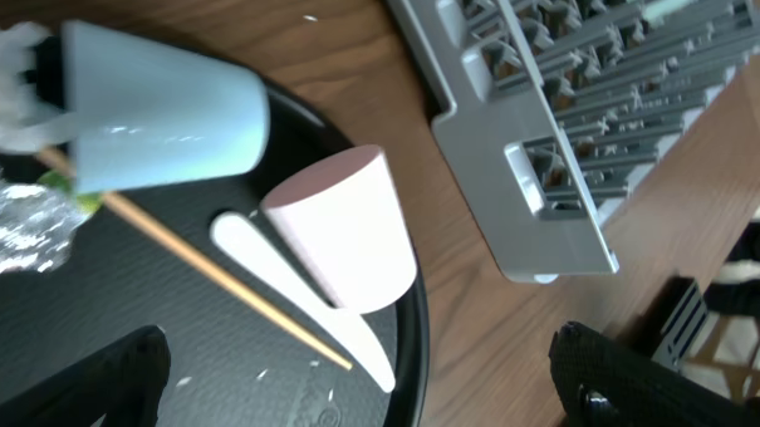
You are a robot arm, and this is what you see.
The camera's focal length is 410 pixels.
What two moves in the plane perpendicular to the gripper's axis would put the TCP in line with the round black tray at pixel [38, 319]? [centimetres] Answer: left by 16.2 centimetres, down by 7.1 centimetres
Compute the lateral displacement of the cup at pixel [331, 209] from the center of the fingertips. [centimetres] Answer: left by 1.5 centimetres
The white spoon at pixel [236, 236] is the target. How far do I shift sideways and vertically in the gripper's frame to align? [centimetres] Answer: left by 7.5 centimetres, down by 5.7 centimetres
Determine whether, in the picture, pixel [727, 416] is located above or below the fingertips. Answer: below
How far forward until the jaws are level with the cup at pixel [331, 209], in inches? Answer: 4.8 inches
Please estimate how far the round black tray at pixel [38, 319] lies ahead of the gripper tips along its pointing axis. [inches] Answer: 3.4 inches
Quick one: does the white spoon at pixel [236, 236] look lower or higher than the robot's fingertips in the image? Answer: higher
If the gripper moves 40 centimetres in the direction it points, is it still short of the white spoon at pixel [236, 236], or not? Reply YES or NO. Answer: NO
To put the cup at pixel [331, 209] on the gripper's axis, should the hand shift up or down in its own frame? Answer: down
